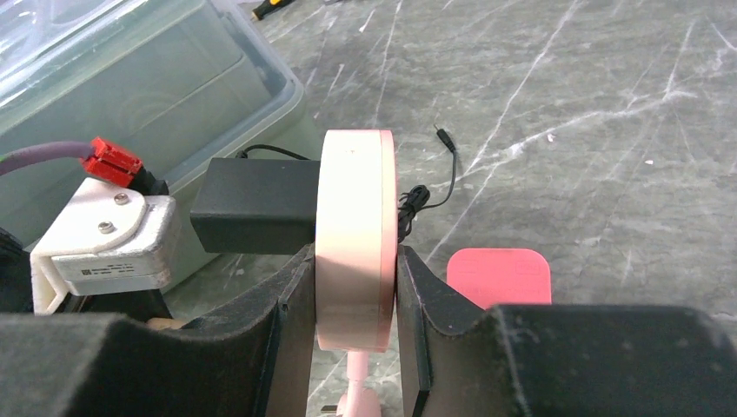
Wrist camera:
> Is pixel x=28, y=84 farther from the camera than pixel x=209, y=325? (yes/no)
yes
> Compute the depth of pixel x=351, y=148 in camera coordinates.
0.142 m
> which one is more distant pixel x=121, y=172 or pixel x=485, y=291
pixel x=485, y=291
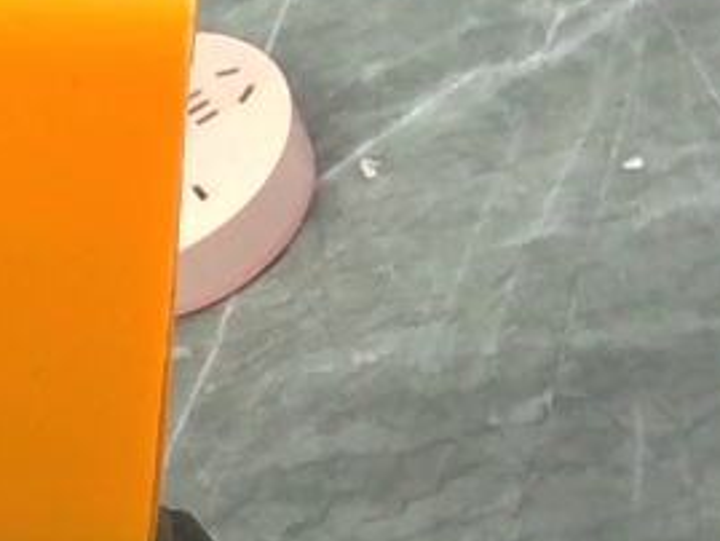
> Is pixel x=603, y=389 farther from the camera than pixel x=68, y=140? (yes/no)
yes
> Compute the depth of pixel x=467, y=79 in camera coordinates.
0.399 m
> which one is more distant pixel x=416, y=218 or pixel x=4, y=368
pixel x=416, y=218
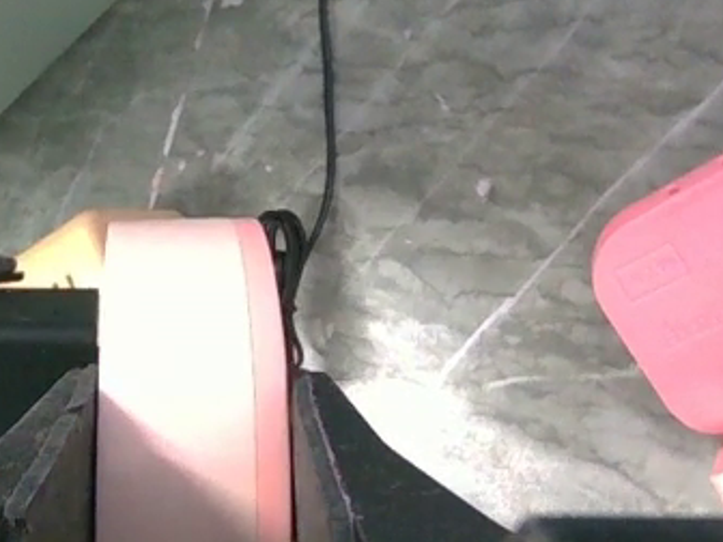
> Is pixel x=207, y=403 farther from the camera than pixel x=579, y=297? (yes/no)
no
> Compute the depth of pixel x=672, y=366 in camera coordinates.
0.223 m
